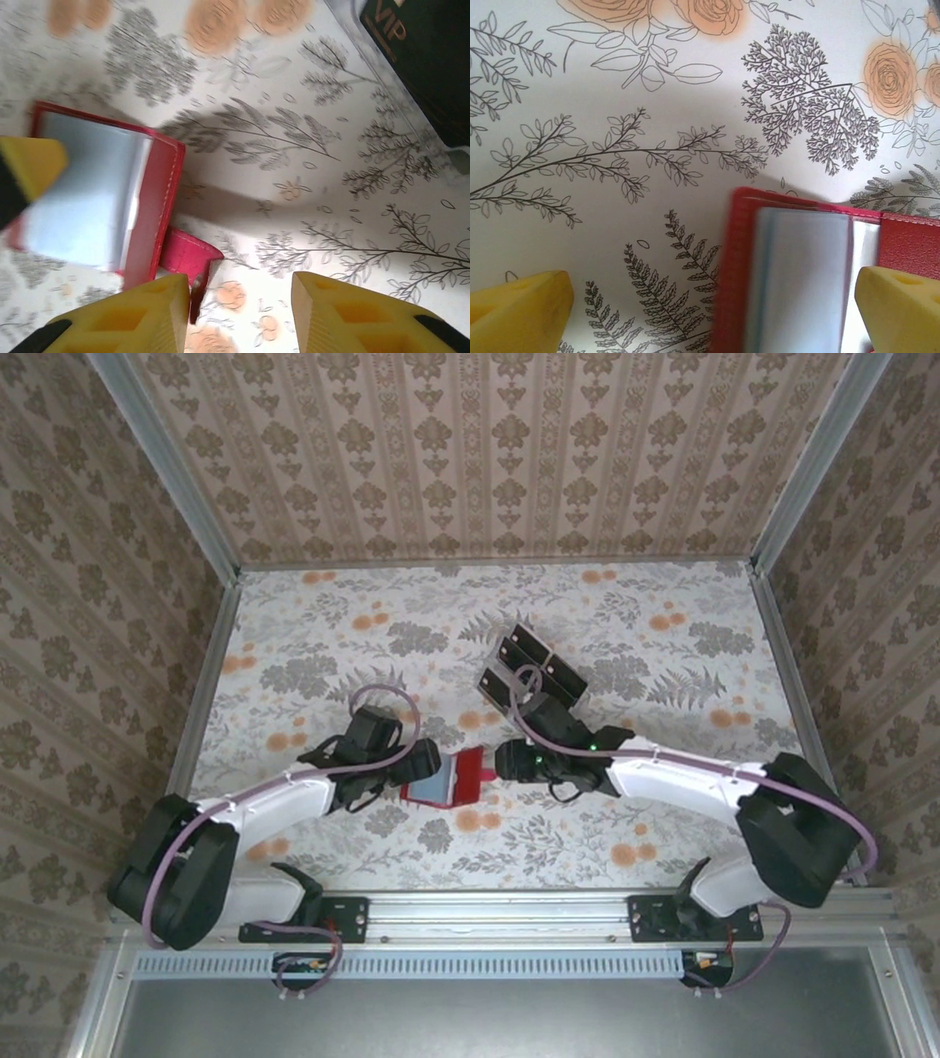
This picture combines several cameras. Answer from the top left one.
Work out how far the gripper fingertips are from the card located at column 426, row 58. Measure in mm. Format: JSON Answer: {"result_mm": 107}
